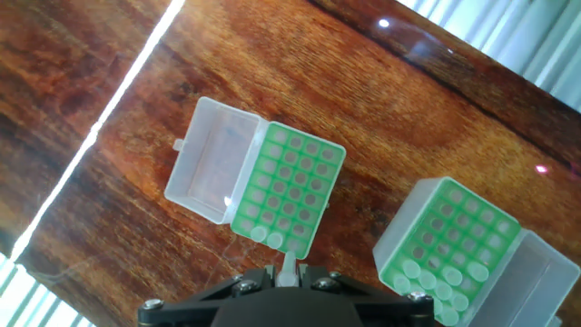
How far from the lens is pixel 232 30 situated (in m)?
0.57

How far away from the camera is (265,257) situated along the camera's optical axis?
55.7 centimetres

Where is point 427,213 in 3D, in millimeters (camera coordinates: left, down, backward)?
(-133, 53, -409)

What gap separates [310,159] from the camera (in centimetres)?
42.1

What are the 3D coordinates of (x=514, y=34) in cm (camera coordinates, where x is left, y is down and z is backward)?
(-28.6, -16.3, -53.4)

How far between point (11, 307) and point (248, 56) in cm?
49.6

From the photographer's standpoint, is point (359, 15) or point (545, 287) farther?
point (359, 15)

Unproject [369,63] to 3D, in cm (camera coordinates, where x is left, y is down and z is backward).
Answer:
(-10.3, -12.9, -54.9)

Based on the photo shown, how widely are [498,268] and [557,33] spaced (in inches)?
12.88

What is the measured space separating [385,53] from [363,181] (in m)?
0.17

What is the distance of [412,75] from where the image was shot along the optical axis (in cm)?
54.3

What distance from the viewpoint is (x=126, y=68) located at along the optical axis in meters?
0.58

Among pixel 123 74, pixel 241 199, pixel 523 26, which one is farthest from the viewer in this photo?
pixel 123 74

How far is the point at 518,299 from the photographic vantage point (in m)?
0.48

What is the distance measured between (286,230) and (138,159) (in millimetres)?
273

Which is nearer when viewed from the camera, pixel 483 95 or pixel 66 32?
pixel 483 95

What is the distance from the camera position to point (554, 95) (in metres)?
0.53

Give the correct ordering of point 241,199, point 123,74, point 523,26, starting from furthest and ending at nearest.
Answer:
point 123,74 → point 523,26 → point 241,199

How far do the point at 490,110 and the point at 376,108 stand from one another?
0.14 meters

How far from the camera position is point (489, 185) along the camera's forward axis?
53.0 centimetres

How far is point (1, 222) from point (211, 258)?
316 millimetres

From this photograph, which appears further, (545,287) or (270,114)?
(270,114)

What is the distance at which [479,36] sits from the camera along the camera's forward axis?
21.17 inches
